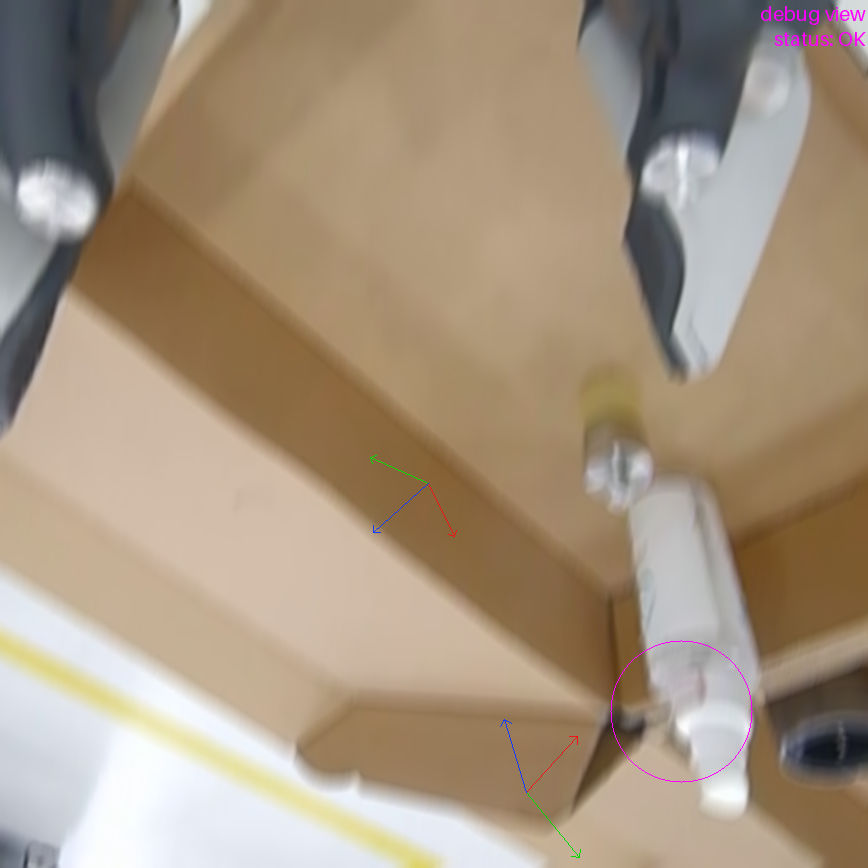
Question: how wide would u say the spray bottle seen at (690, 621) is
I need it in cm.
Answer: 4.0 cm

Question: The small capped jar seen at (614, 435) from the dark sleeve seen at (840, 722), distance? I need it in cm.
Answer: 17.2 cm

